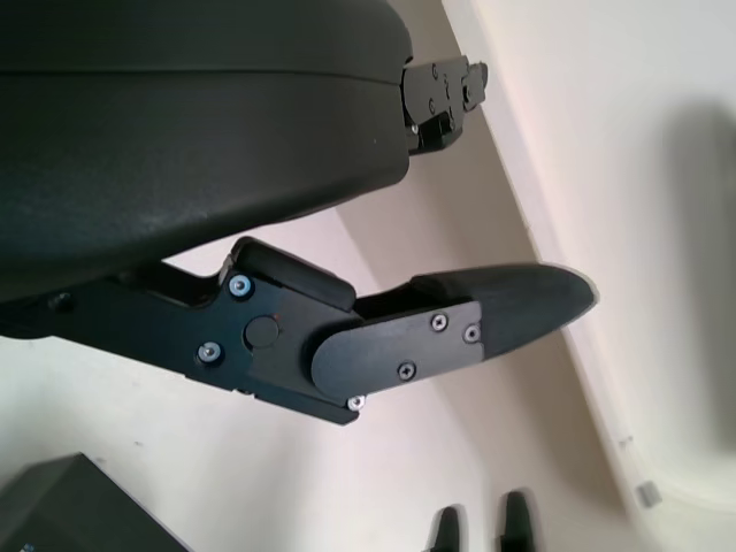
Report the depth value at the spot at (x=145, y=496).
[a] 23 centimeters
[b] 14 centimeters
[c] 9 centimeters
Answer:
[a]
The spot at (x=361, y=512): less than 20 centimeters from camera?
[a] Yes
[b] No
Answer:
[b]
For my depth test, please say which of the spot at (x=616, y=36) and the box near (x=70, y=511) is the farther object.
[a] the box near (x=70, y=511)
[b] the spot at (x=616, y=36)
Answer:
[b]
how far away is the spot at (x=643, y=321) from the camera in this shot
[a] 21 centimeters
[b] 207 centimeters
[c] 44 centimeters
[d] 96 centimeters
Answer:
[c]
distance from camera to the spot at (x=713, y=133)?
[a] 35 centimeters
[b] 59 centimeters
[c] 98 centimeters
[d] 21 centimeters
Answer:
[a]
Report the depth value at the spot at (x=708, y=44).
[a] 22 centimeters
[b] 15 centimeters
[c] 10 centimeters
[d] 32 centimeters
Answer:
[d]
